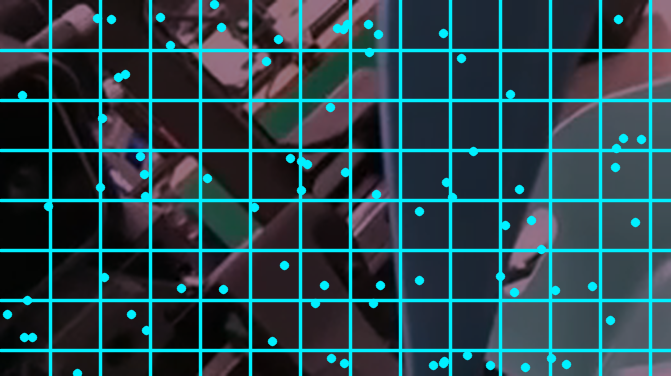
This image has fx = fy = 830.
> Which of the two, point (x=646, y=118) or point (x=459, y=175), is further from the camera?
point (x=646, y=118)
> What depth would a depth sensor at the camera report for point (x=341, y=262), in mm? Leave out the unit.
159
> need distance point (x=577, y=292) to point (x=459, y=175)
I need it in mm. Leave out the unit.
453
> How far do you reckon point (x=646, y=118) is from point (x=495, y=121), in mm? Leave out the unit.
453
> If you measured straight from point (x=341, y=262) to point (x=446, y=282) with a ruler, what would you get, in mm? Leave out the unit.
79
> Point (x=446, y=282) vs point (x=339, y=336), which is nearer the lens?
point (x=446, y=282)
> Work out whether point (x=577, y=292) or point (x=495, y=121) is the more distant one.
point (x=577, y=292)
